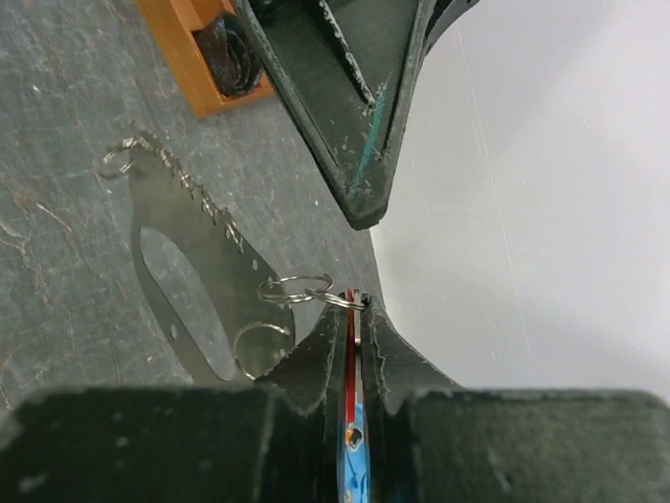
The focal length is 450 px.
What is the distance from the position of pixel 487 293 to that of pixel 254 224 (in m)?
0.416

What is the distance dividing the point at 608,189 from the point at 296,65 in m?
0.668

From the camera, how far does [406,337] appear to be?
853 mm

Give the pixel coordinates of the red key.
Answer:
(351,351)

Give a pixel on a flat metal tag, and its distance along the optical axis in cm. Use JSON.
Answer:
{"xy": [180, 282], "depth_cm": 49.8}

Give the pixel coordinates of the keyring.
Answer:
[295,286]

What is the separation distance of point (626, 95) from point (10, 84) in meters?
0.752

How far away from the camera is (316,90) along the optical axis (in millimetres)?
146

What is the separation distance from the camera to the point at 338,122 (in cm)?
14.6

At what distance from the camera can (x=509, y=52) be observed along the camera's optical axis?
0.723 m

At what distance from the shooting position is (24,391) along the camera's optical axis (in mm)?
364

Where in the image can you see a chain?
[194,189]

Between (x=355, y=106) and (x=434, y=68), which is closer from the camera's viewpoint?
(x=355, y=106)

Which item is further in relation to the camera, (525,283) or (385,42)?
(525,283)

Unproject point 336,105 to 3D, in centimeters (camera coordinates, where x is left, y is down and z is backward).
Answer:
(-0.1, -4.7, -14.6)

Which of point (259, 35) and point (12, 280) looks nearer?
point (259, 35)

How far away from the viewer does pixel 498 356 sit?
76.0 cm

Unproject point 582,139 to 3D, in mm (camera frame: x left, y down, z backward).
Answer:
(-382, -172, -675)

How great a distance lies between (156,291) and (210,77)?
0.253 m

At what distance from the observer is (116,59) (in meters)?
0.490

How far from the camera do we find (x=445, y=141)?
79.1 cm
